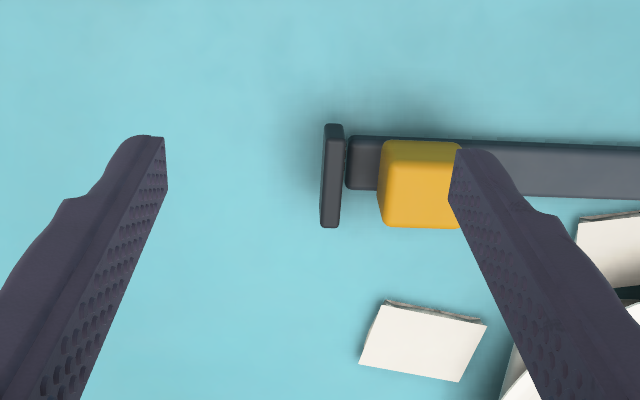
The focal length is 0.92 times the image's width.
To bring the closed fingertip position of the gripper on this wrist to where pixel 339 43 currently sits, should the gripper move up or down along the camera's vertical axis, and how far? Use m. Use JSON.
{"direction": "up", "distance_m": 0.084}

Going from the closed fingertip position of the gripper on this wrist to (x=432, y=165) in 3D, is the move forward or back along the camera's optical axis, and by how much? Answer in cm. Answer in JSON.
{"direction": "forward", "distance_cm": 16.4}

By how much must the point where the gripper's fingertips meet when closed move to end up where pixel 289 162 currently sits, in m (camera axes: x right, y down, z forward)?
(-0.017, -0.016, 0.216)

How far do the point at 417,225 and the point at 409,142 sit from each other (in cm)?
5.1

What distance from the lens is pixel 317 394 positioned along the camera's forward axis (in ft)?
1.58

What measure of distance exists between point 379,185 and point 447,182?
4.6cm

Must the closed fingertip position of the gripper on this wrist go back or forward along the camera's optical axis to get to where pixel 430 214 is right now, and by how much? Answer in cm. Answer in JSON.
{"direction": "forward", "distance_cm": 17.6}

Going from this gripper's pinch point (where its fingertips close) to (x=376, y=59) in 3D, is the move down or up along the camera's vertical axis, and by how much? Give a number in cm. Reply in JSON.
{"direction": "up", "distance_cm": 7.6}

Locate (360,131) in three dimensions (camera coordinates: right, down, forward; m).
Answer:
(0.026, -0.044, 0.375)

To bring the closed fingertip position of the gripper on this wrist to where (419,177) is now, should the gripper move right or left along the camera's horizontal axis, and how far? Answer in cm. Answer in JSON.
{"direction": "right", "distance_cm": 5.9}

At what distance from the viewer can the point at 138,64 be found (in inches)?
13.82

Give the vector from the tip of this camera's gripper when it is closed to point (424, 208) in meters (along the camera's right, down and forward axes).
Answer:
(0.063, 0.014, 0.174)

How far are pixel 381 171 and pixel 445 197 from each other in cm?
4.3

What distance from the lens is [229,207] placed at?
1.307 ft

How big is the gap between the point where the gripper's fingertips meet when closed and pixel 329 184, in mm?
179

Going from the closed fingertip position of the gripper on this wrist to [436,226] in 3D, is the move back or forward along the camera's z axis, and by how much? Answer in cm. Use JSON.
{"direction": "forward", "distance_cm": 18.1}

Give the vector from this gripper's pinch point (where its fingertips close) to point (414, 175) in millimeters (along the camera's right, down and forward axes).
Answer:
(56, -5, 164)

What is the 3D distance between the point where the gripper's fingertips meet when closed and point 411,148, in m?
0.19

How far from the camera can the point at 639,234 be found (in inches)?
16.11

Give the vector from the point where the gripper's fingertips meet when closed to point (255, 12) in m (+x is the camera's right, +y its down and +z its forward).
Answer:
(-0.035, -0.099, 0.171)
